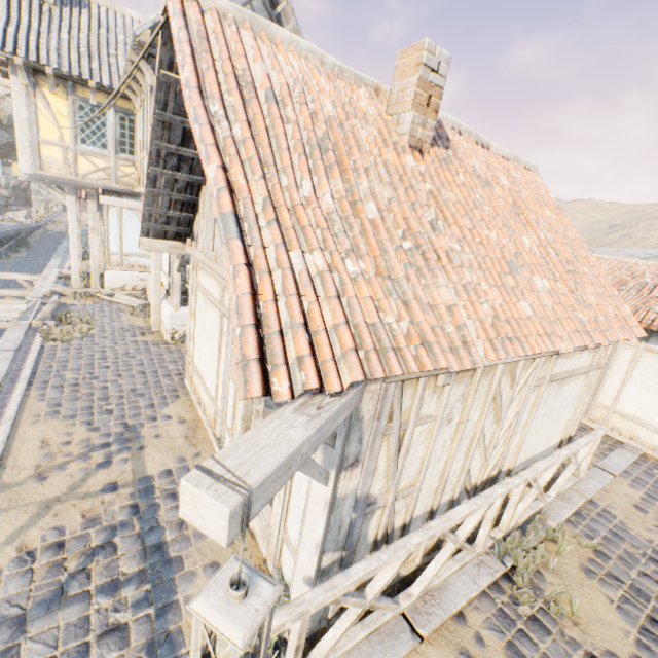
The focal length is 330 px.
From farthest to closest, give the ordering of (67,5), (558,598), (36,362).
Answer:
(67,5), (36,362), (558,598)

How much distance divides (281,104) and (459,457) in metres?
4.35

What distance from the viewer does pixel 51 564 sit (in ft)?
11.7

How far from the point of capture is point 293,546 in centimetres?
346

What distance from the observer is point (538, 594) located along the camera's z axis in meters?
4.15

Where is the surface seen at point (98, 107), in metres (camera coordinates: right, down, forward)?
(-7.45, -7.16, 10.62)

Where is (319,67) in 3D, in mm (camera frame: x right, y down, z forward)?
(-124, -3327, 4184)

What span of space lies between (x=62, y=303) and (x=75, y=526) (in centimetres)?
954

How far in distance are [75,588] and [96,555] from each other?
14.0 inches

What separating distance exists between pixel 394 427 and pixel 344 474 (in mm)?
583

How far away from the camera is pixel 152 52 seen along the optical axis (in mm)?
7547

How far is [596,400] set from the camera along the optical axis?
8781 mm

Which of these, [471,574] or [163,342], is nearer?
[471,574]

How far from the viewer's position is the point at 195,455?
546cm

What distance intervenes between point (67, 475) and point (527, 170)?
10143mm

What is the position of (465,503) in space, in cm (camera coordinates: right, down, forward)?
(158, 202, 381)

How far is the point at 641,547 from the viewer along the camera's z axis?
5.17 meters

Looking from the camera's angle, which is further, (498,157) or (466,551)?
(498,157)

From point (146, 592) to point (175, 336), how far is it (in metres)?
7.32

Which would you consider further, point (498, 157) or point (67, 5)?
point (67, 5)

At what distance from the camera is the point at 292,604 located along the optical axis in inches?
100

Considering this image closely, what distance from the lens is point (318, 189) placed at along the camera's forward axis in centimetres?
305

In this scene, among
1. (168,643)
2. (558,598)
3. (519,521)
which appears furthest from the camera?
(519,521)
